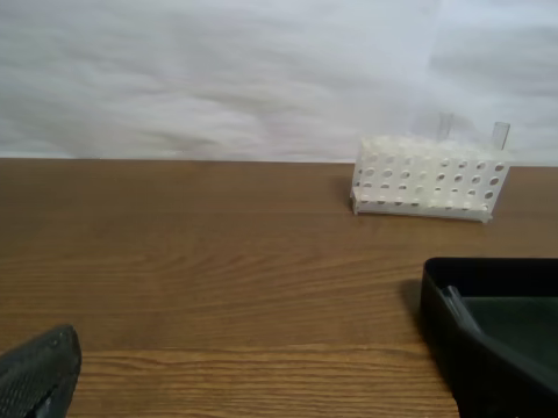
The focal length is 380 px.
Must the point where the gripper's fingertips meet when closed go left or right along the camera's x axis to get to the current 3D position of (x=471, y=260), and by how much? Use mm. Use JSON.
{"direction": "right", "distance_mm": 182}

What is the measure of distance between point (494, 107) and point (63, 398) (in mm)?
707

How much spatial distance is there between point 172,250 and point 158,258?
0.019 m

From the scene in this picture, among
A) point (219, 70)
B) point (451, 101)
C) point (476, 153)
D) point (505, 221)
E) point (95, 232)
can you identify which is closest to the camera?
point (95, 232)

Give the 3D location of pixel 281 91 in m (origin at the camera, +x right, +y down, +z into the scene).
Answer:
(0.004, -0.183, 0.586)

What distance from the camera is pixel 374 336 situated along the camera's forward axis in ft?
1.073

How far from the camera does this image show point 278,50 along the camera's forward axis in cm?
55.6

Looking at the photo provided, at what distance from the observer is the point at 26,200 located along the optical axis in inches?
19.22

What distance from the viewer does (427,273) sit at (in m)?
0.338

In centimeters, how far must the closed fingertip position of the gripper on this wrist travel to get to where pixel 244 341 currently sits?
22.7

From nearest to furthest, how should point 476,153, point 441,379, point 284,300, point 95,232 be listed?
point 441,379 → point 284,300 → point 95,232 → point 476,153

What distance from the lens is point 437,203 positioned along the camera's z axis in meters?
0.499

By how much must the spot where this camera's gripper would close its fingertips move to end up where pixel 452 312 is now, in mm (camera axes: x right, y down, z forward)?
(140, 45, 201)

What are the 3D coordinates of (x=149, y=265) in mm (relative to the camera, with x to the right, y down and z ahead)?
(-136, 59, 388)

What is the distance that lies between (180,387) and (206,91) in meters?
0.443

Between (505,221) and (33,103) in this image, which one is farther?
(33,103)

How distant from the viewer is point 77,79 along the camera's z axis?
0.564 meters

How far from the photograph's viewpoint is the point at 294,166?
24.97 inches

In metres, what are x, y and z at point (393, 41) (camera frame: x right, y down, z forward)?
(0.169, -0.248, 0.561)

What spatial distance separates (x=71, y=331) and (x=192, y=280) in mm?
285

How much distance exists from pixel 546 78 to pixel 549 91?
0.078ft

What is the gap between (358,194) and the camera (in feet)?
1.621

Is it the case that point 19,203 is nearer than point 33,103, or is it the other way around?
point 19,203

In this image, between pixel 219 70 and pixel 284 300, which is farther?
pixel 219 70

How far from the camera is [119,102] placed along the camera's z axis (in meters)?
0.584

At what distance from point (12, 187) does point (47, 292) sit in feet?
0.849

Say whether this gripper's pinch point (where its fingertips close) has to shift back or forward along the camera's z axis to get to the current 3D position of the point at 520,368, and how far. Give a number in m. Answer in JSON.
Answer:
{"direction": "back", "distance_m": 0.022}
